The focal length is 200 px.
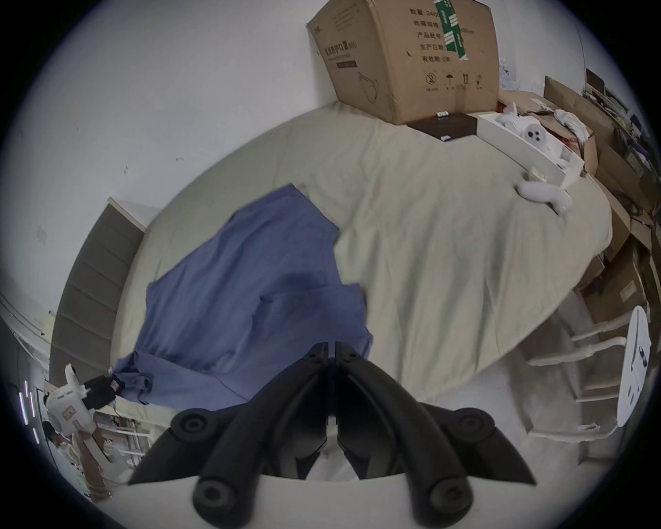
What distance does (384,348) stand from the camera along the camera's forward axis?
213 mm

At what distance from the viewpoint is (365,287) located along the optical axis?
0.260 m

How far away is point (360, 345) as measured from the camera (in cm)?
21.9

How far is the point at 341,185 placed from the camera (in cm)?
38.5

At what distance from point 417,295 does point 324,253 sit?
0.504ft

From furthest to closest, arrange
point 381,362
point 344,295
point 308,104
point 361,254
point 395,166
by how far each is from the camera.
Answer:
1. point 308,104
2. point 395,166
3. point 361,254
4. point 344,295
5. point 381,362

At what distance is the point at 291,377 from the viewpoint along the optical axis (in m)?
0.071

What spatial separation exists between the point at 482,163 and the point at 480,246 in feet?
0.788

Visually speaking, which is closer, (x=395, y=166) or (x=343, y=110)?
(x=395, y=166)

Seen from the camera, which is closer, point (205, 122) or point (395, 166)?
point (395, 166)

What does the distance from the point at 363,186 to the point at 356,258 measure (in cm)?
16.6

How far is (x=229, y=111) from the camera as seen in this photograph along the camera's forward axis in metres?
0.704

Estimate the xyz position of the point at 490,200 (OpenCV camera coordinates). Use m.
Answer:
(0.286, -0.114, 0.259)

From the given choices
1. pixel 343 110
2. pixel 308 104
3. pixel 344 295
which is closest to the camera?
pixel 344 295

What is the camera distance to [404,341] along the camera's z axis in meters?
0.210

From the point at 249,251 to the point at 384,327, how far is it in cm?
28.1

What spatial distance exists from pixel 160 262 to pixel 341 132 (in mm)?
773

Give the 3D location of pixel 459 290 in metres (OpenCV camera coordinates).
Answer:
(0.165, 0.032, 0.215)

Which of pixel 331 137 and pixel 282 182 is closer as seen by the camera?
pixel 282 182

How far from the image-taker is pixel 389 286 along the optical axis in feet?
0.820

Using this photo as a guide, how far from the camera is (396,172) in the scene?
1.177 ft

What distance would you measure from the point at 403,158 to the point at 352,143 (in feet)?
0.557

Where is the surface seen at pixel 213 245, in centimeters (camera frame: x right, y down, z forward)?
(-27.9, -4.7, 41.4)
